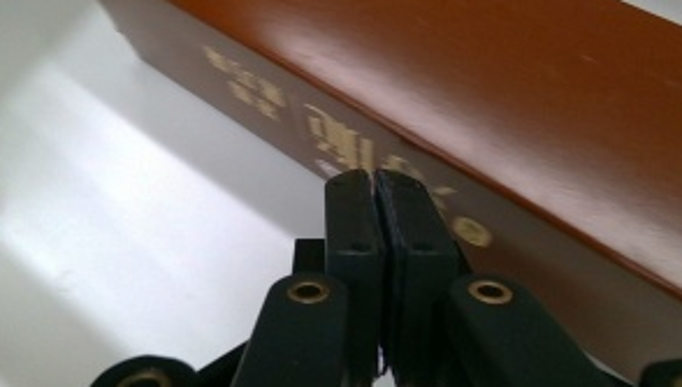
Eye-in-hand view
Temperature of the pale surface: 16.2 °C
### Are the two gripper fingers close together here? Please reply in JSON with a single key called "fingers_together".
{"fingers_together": "yes"}

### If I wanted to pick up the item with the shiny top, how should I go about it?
Open the gripper first, then grasp it gently across its narrower dimension so the glossy finish doesn't get scratched.

### Quick sanity check: the spot at (x=388, y=93) more than 150 mm out from the camera? (yes/no)
no

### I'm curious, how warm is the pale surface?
The pale surface is at 16.2 °C.

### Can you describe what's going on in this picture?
A black gripper with its two fingers together points at a long, glossy reddish-brown box with blurry gold markings along its side. The box lies at a slant on a pale, shiny surface with soft bands of light and shadow.

### Which is nearer in depth, the spot at (x=100, y=26) or the red box near (x=553, y=114)? Use a full sentence.
Weighing the spot at (x=100, y=26) against the red box near (x=553, y=114) for camera distance, the nearer is the red box near (x=553, y=114).

